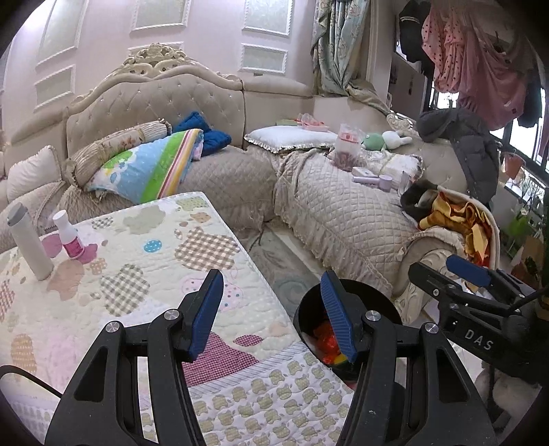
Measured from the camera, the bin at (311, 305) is 37.5 centimeters away.
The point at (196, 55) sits 125.2 centimeters from the camera.
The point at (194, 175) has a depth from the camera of 101.8 centimeters.
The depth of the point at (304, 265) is 108.5 centimeters.
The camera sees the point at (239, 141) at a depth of 166.3 centimeters.
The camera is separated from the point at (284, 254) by 114.4 centimeters.
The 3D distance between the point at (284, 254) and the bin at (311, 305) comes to 76.9 centimeters.
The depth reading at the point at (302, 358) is 24.1 centimeters.
